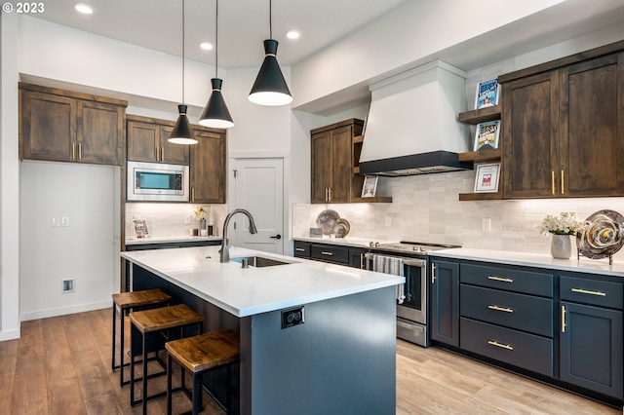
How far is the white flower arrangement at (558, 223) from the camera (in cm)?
286.9
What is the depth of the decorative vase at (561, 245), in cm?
285.4
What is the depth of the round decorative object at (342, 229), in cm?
514.5
